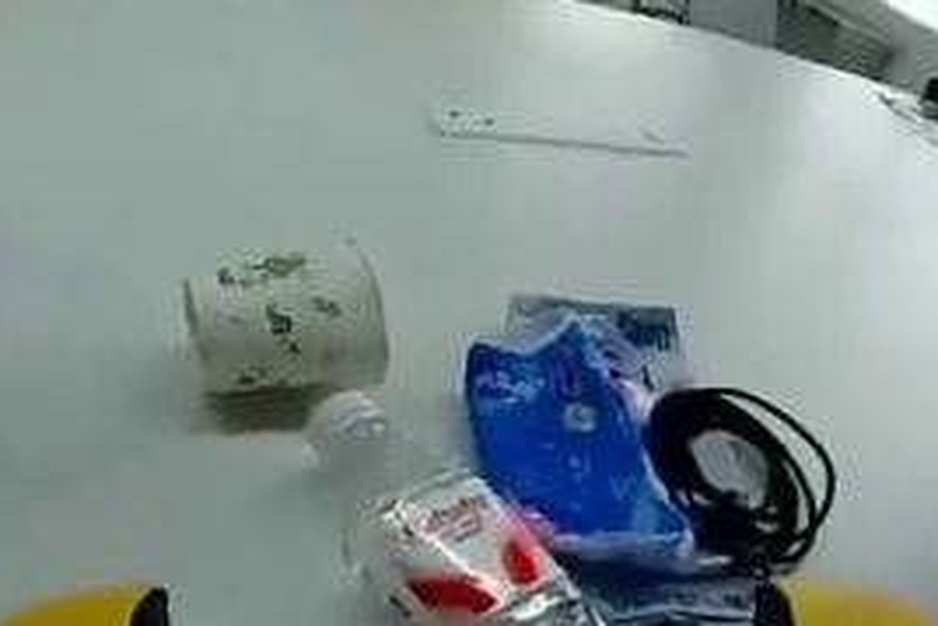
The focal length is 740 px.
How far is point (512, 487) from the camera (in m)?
0.30
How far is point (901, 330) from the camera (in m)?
0.56
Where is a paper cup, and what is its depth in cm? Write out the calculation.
Location: (288, 319)
Endpoints: (193, 340), (380, 309)
Apparent span = √((380 - 193)² + (340 - 309)²) = 190 px
Actual span ≈ 8.1 cm
Distance = focal length · actual span / apparent span = 740 · 8.1 / 190 = 31.5 cm
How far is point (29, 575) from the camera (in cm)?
22.3
